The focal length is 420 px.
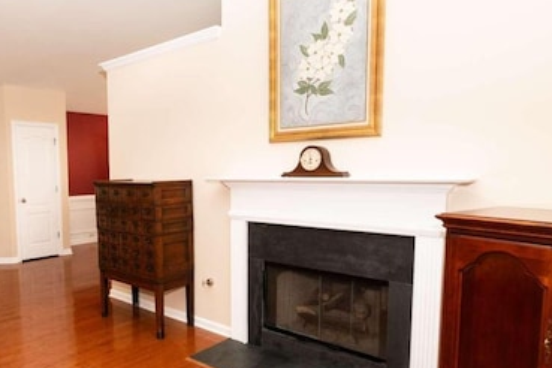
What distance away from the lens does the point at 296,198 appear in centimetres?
282

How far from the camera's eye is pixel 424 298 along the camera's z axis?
241 cm

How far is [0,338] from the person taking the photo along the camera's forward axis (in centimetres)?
298

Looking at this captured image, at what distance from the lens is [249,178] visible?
115 inches

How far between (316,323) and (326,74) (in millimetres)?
1619

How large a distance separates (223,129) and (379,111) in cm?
121

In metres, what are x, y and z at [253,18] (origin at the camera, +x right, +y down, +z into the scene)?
(-0.18, -1.14, 3.01)

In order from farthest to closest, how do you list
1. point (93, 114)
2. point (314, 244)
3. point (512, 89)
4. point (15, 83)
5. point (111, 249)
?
point (93, 114), point (15, 83), point (111, 249), point (314, 244), point (512, 89)

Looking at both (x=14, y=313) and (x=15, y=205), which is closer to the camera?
(x=14, y=313)

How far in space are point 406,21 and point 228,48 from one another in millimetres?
1261

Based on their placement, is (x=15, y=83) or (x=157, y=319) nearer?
(x=157, y=319)

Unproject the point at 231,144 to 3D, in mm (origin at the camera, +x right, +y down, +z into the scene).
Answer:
(-365, -297, 3227)

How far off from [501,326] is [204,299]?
2.25 metres

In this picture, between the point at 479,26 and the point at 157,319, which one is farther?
the point at 157,319

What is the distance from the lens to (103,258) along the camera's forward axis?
3585 mm

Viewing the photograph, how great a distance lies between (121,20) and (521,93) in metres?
3.30

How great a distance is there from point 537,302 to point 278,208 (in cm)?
152

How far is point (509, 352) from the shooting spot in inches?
71.6

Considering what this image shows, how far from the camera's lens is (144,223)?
10.6 feet

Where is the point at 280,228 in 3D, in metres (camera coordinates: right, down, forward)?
(0.01, 0.31, 2.94)

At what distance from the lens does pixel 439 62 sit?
94.3 inches

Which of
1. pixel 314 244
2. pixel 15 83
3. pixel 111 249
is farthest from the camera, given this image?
pixel 15 83

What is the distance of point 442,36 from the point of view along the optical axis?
2.38 metres
